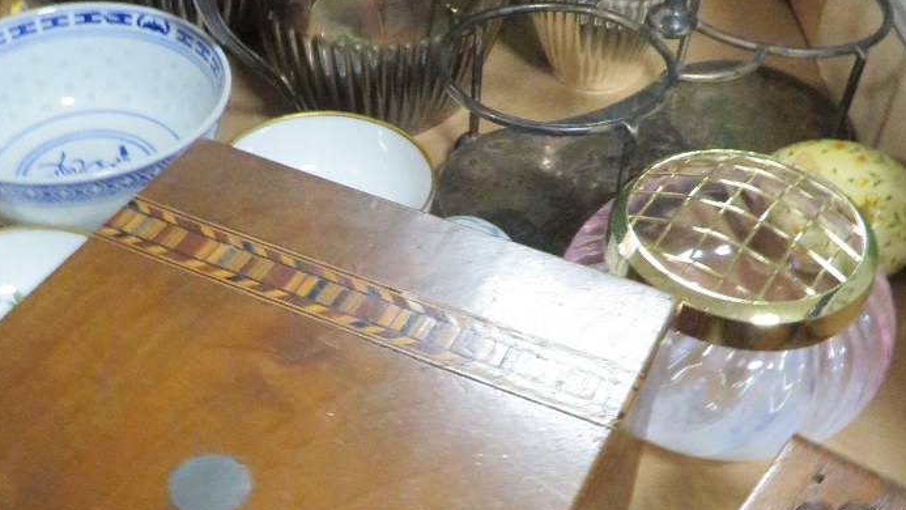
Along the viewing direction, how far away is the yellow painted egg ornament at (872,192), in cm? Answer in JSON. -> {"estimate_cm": 60.9}
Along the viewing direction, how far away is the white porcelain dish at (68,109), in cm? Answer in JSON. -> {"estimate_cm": 68.8}
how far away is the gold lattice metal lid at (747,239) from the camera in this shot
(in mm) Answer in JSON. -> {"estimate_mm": 536}
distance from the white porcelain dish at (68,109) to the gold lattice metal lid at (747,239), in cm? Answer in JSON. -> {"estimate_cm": 31.1}
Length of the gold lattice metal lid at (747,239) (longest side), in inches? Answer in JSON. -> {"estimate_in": 3.6}
